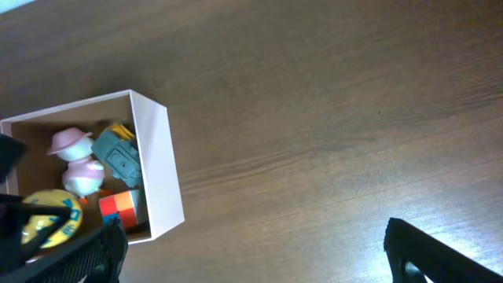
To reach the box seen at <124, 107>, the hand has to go left.
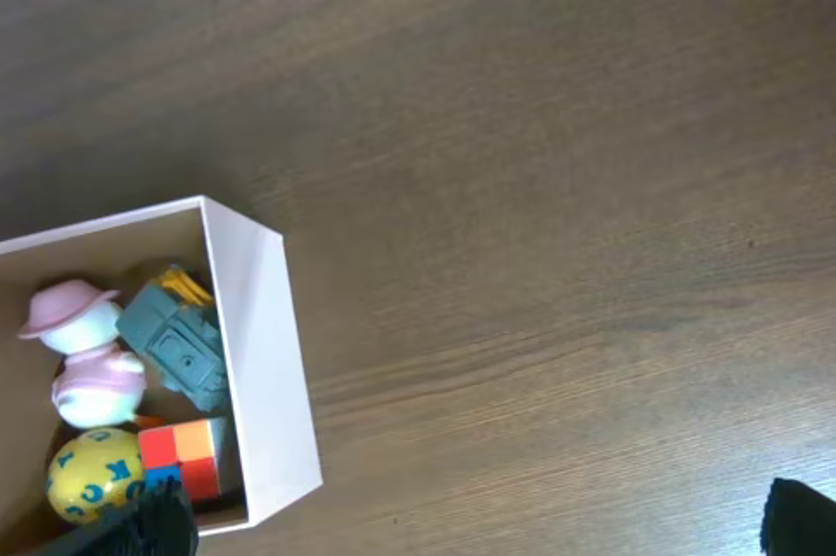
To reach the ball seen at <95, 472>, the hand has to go left.
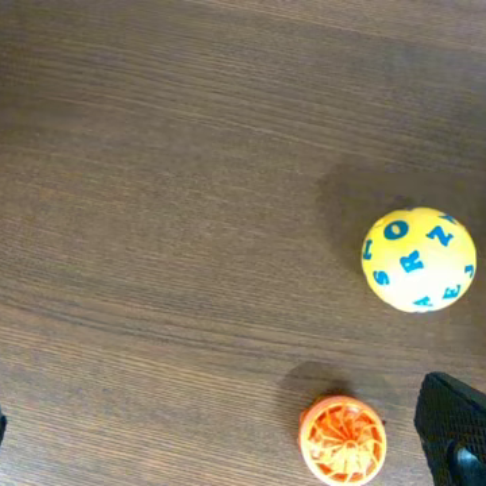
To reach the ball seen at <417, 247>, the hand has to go right.
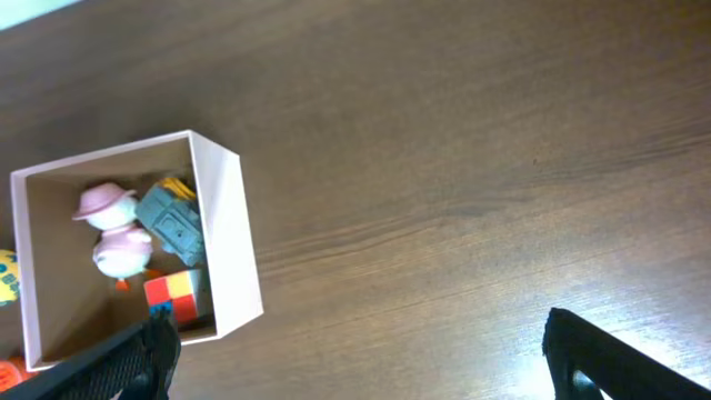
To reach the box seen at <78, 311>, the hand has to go left.
